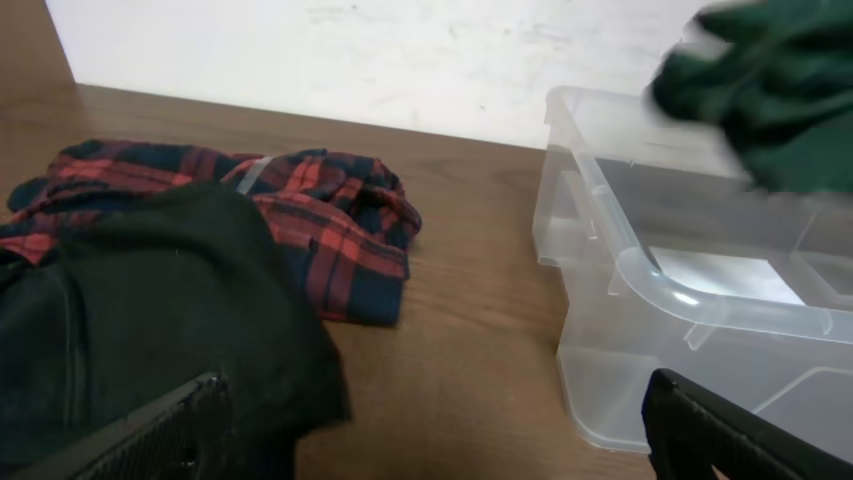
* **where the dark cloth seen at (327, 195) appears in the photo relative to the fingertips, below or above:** Above.
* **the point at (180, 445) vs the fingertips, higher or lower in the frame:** Lower.
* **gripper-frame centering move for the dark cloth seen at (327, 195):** 0.079 m to the left, 0.044 m down.
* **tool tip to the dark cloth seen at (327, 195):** 0.261 m.
